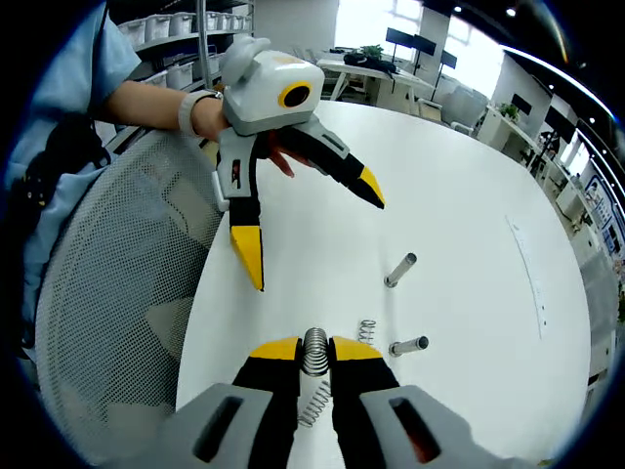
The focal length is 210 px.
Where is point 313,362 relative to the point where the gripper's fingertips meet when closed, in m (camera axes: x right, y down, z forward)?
(-0.005, 0.001, -0.031)

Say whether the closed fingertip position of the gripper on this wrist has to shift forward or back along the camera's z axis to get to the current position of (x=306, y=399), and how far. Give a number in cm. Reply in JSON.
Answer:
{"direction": "forward", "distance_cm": 3.4}

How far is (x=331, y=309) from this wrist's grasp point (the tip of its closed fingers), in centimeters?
9.1

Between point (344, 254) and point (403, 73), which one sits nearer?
point (344, 254)

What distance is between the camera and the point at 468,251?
0.269 meters

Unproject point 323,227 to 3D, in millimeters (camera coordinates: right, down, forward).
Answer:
(10, -20, 276)

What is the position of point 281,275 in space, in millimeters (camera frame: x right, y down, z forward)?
(-40, 38, 234)

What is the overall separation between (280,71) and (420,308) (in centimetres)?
27.2

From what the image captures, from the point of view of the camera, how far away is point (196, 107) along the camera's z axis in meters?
0.156

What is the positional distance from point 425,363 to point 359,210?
0.227 m

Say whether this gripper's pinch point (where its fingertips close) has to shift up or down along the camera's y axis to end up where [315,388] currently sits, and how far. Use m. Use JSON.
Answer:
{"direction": "down", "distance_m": 0.083}

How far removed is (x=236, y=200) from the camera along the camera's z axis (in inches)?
5.58

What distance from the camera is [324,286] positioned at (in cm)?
22.9

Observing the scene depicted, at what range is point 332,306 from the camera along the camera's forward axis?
0.712ft

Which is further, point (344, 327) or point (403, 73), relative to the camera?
point (403, 73)

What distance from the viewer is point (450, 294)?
229 millimetres

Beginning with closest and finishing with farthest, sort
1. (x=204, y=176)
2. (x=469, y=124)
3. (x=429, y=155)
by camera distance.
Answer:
(x=204, y=176)
(x=429, y=155)
(x=469, y=124)

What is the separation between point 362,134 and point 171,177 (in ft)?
1.368

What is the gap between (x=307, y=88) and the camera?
0.125 metres

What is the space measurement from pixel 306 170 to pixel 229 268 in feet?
0.687

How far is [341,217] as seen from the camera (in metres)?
0.287

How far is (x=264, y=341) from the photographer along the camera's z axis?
0.190 meters

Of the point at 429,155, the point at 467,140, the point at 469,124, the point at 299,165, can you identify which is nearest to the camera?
the point at 299,165

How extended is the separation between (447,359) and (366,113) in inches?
25.26

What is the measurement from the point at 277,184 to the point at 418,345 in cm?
29.2

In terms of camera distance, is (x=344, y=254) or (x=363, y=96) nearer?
(x=344, y=254)

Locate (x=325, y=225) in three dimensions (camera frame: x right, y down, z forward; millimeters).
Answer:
(12, -22, 278)
